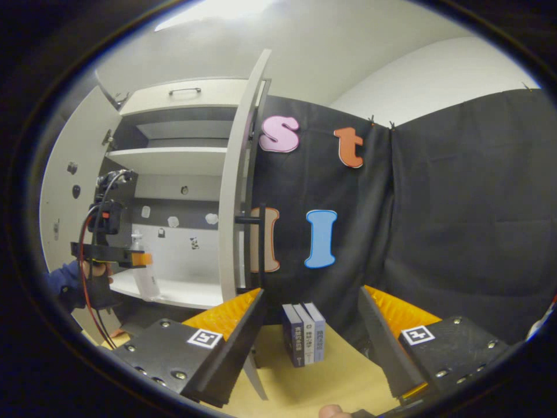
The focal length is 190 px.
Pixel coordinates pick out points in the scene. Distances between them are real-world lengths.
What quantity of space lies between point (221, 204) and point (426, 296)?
3.092ft

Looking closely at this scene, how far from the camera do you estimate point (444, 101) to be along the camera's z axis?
0.565 m

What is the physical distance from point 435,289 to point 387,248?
385mm

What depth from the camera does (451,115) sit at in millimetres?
516

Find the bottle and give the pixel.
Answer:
[145, 279]

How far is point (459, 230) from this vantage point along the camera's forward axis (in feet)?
1.624

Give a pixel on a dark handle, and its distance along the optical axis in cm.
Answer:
(250, 220), 23.4 cm

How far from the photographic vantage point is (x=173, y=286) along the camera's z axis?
0.534 meters

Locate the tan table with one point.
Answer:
(344, 377)

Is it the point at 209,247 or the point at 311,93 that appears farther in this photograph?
the point at 311,93

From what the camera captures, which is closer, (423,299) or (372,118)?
(423,299)

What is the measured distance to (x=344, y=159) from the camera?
0.891 m

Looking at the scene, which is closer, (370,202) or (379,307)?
(379,307)

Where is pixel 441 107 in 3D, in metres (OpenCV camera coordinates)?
(0.882, -0.691, 0.595)

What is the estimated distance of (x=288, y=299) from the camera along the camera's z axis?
2.599 ft

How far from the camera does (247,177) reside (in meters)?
0.435

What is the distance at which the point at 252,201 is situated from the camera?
2.526 feet

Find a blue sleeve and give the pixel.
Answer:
(62,281)

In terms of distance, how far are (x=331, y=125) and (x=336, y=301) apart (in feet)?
3.547

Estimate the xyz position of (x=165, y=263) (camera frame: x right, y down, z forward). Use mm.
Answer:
(-462, 235, 620)

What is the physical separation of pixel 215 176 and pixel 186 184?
0.415 feet
